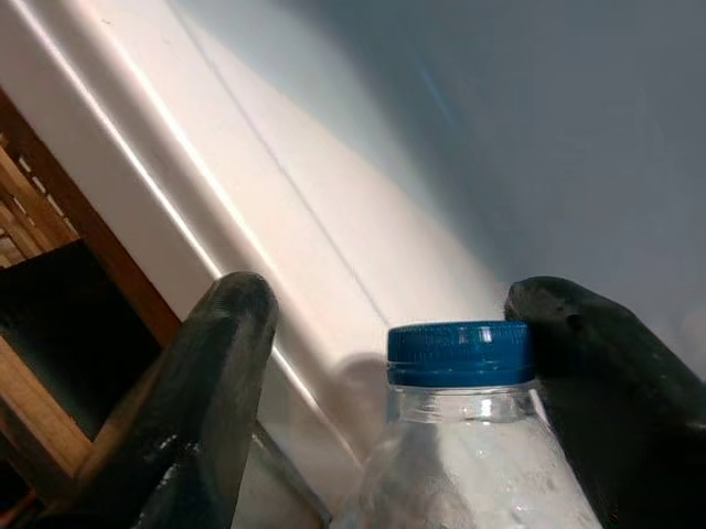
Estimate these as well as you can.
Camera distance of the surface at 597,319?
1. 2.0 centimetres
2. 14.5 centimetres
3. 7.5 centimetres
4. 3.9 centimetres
3.
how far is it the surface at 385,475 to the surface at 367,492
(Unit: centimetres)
0.6 centimetres
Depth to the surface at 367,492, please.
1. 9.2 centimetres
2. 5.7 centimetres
1.
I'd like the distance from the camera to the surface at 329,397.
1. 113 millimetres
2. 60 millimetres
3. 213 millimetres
1.
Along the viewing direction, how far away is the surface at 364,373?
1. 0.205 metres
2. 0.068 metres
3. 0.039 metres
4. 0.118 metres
4.
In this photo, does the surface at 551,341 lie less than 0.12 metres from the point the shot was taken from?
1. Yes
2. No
1.
